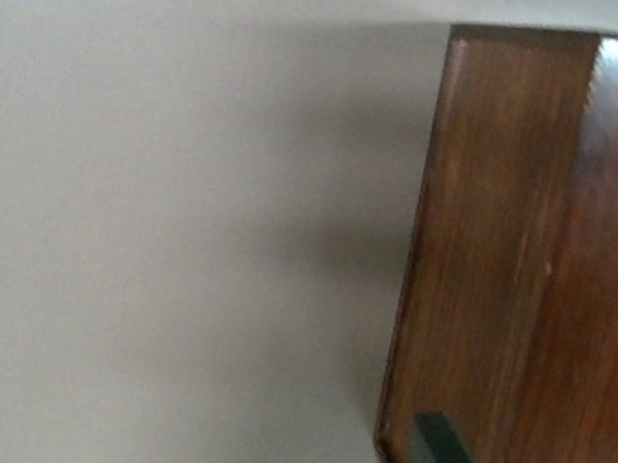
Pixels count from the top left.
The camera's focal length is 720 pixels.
| the spot at x=253, y=423/the spot at x=154, y=115 farther from lens | the spot at x=253, y=423 |
| the spot at x=321, y=74 depth (from camera) | 52.6 centimeters |
| real distance the spot at x=176, y=67 to the spot at x=207, y=181 | 8.9 centimeters |
